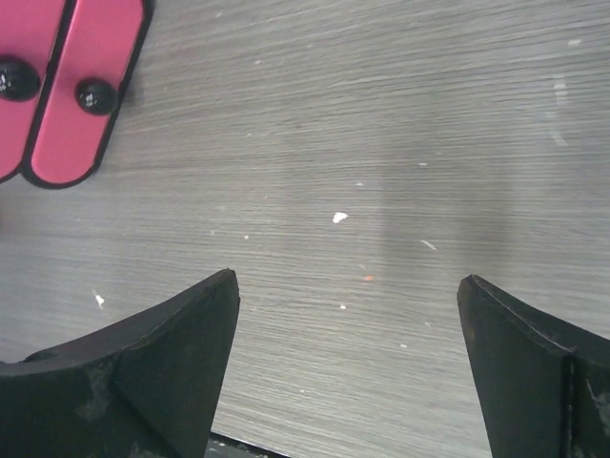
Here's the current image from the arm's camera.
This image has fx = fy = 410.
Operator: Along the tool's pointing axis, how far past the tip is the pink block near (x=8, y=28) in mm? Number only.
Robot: 190
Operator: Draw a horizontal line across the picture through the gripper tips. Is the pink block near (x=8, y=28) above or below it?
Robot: above
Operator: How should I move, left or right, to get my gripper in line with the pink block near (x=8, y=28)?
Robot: left
